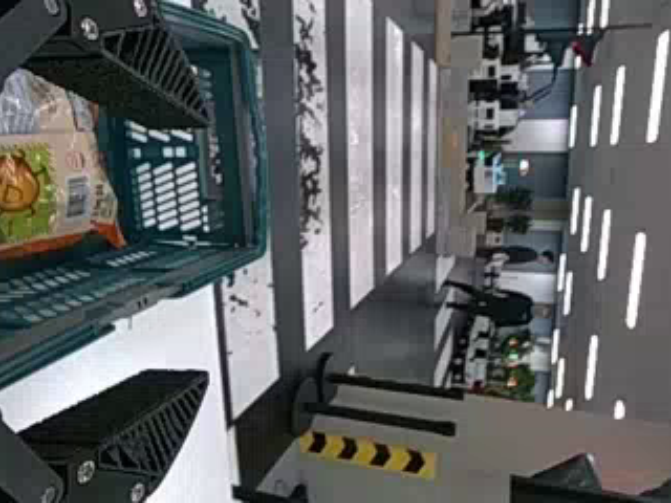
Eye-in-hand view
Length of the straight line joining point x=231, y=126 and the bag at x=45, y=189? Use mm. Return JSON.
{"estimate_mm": 154}
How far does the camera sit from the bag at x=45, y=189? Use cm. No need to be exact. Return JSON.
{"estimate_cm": 33}
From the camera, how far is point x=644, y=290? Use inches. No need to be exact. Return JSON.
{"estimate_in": 207}
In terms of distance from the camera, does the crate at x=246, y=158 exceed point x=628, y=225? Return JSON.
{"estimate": false}
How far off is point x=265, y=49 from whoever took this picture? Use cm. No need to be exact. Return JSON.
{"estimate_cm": 209}
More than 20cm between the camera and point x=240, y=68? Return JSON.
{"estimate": true}
